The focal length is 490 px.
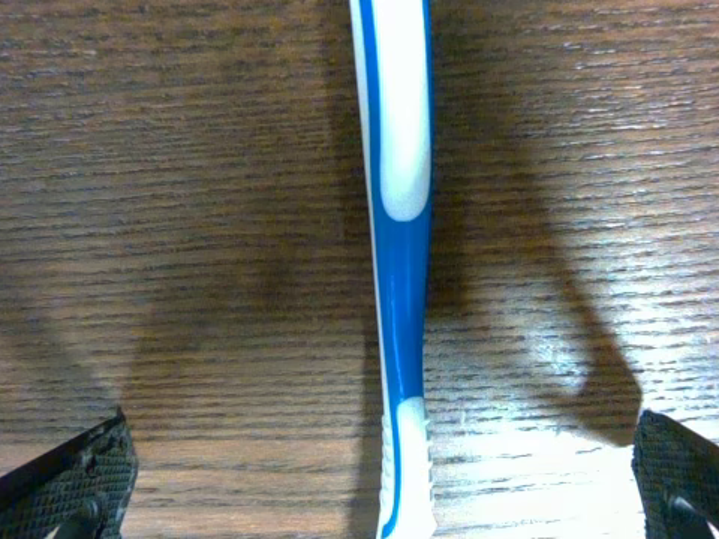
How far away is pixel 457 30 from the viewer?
0.235 feet

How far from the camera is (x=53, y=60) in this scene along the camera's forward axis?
0.073 m

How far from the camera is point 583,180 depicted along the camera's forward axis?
0.080 m

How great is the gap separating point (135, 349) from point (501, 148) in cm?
7.4

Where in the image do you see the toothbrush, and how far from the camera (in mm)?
(399, 270), 76 mm

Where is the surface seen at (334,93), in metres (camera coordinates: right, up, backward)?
(-0.004, 0.027, -0.075)

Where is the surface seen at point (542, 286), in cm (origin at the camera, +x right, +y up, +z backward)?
(3.3, -0.3, -8.7)

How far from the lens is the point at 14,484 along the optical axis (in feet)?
0.222

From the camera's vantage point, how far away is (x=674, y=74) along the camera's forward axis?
74 millimetres

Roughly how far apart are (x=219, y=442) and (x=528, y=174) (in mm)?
78

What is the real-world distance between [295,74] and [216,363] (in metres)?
0.053

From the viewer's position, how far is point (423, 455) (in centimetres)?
9.3

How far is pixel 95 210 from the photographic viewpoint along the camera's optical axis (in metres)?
0.081

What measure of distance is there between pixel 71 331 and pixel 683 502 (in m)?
0.108

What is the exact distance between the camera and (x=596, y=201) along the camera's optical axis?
0.267ft

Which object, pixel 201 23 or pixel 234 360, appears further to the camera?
pixel 234 360

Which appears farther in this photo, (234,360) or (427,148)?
(234,360)
